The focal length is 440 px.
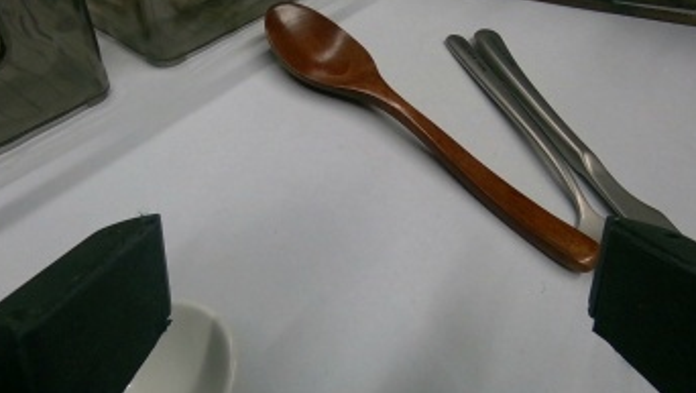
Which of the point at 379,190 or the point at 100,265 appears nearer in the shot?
the point at 100,265

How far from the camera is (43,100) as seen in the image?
0.164 meters

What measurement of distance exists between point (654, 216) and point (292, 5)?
0.610 ft

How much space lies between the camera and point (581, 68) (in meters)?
0.255

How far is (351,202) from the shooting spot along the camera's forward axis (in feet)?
0.550

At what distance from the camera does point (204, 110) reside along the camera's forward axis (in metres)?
0.190

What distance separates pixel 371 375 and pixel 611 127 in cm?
17.9

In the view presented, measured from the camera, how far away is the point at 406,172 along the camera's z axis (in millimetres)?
182

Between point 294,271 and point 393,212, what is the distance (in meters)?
0.045

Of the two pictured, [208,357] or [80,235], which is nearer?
[208,357]

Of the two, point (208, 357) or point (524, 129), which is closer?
point (208, 357)

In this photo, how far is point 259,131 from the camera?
18.6cm

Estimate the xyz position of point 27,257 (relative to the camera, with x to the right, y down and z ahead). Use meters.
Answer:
(-0.101, 0.019, 0.135)

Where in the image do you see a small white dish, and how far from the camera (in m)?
[176,385], 0.117 m

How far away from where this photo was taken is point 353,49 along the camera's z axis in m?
0.211

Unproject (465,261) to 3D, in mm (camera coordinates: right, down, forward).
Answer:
(41, 23, 157)

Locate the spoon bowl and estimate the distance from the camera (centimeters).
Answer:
(320, 51), 20.6 centimeters

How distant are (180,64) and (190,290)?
121 mm

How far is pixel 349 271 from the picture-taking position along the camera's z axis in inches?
5.81
